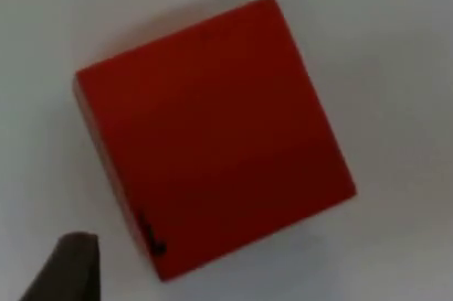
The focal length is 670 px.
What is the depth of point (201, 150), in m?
0.15
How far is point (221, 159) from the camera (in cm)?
14.8
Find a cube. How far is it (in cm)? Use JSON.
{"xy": [216, 133], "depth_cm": 14.8}
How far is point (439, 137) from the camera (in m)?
0.21
